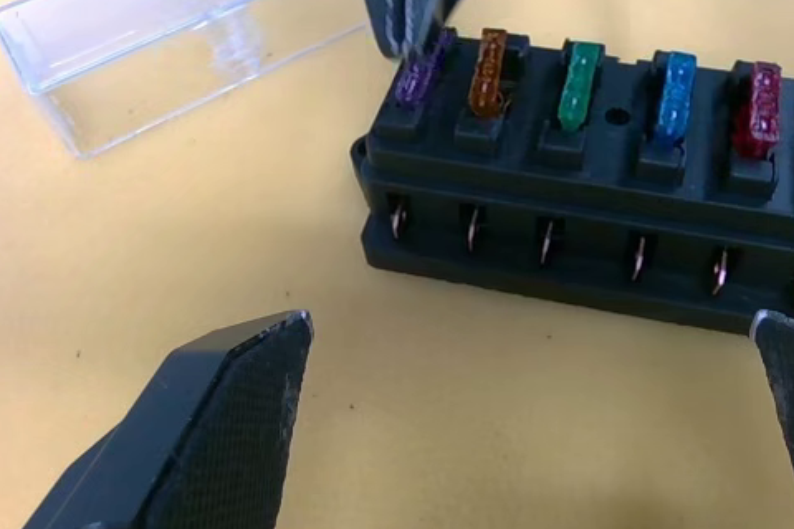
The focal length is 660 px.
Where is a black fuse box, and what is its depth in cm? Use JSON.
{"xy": [697, 233], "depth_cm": 11.4}
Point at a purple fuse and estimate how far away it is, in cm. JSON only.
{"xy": [417, 75], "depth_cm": 12.0}
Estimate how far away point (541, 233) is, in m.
0.124
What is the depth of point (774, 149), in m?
0.115
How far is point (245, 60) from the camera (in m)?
0.172
